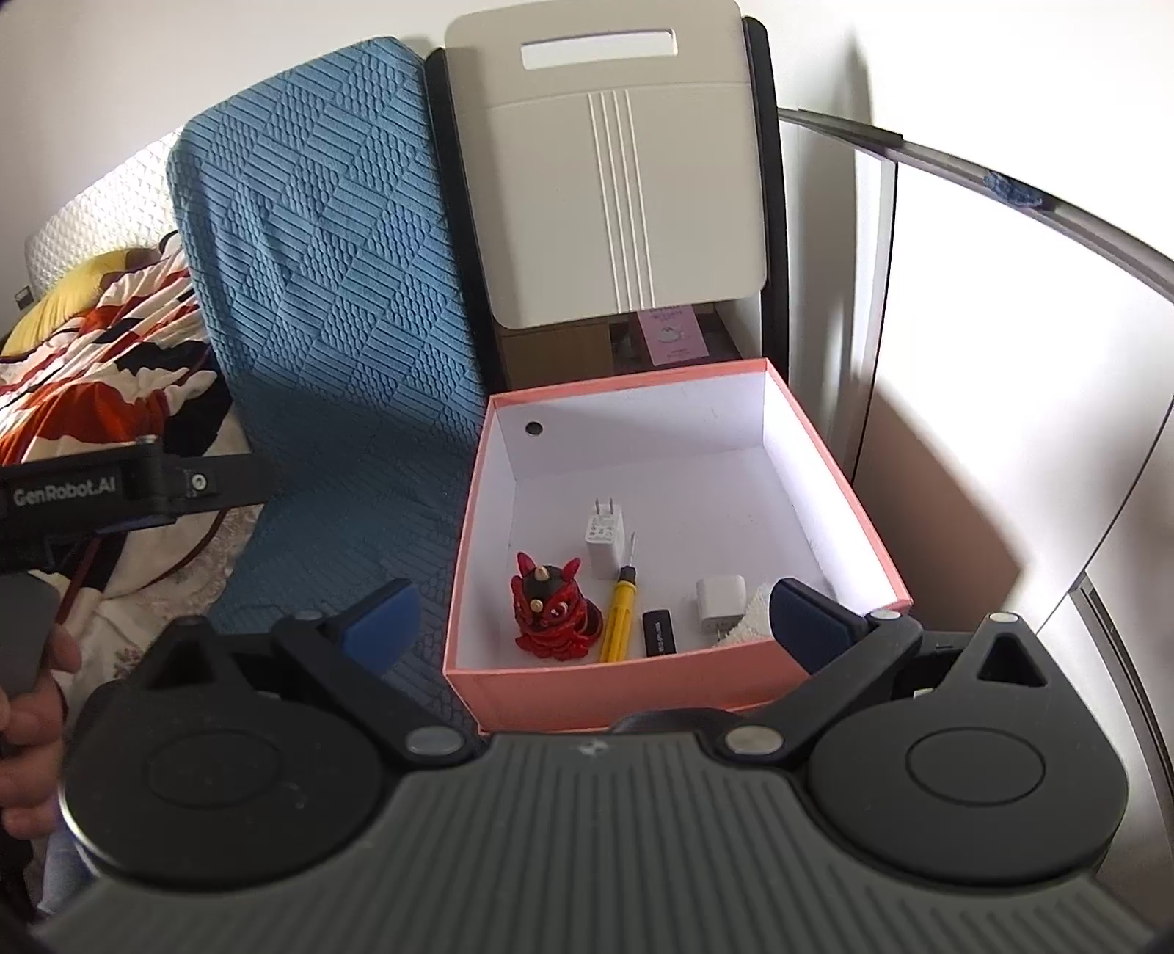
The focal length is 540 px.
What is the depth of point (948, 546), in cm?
47.9
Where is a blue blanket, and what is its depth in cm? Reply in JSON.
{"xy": [303, 187], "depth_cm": 47.4}
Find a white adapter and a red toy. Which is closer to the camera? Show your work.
White adapter: at (605, 528), depth ~ 48.8 cm
Red toy: at (560, 624), depth ~ 40.8 cm
Depths: 40.8 < 48.8
Closer: red toy
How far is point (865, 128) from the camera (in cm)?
50.1
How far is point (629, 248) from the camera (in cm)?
52.9
